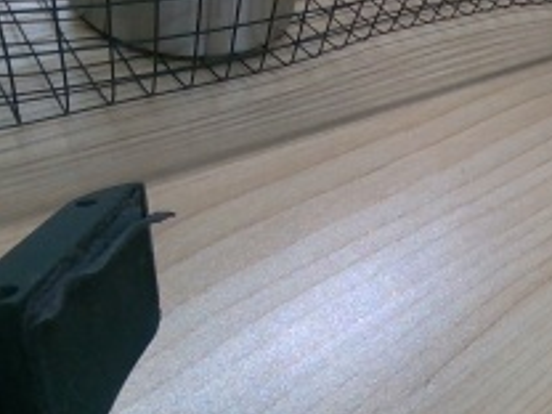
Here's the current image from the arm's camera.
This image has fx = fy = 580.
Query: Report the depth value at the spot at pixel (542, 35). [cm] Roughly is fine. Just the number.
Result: 27
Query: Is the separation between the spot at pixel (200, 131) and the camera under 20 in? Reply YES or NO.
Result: YES.
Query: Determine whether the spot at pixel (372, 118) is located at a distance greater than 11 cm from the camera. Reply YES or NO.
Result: YES.
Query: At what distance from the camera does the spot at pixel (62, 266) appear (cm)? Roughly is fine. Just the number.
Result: 8
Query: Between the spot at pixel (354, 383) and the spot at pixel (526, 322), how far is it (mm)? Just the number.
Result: 59
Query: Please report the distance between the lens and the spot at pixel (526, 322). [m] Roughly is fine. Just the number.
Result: 0.16
